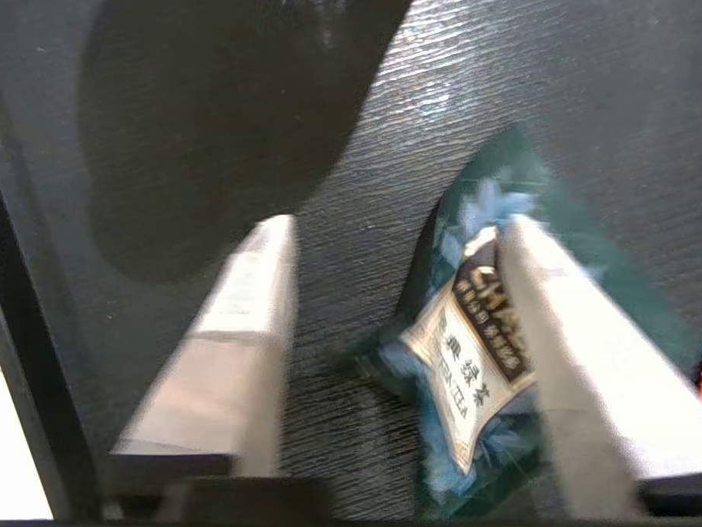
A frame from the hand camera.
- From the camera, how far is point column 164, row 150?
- 136 mm
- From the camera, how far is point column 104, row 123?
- 135 mm
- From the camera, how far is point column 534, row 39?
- 138 mm
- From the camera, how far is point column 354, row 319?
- 140 mm
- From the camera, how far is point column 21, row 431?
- 140 mm
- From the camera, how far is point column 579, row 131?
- 141 mm
